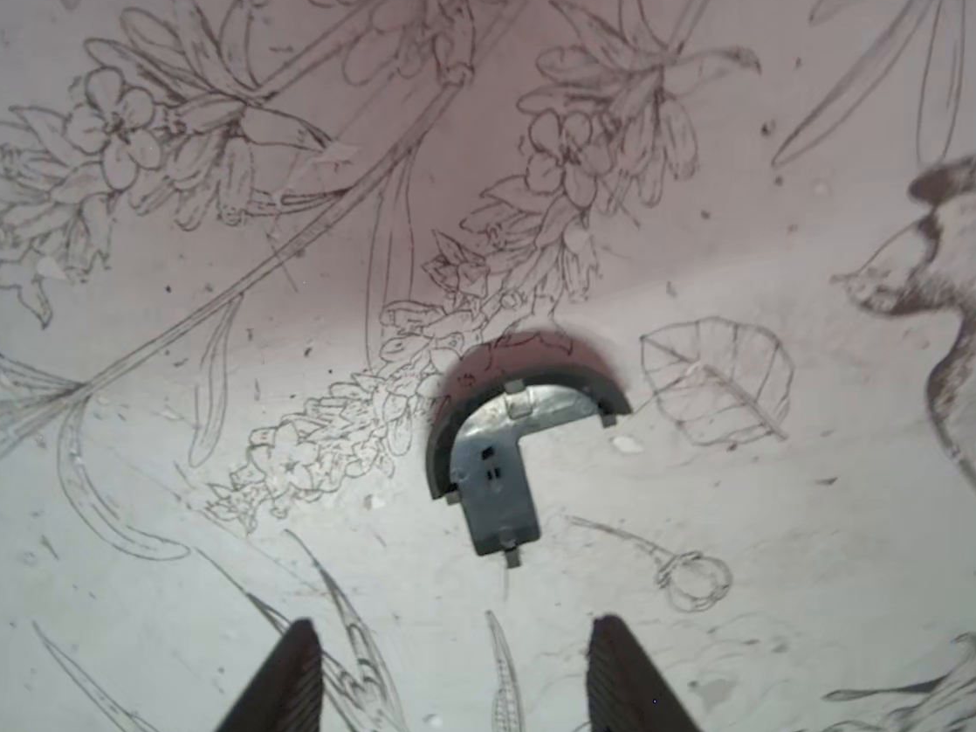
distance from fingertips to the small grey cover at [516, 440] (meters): 0.066
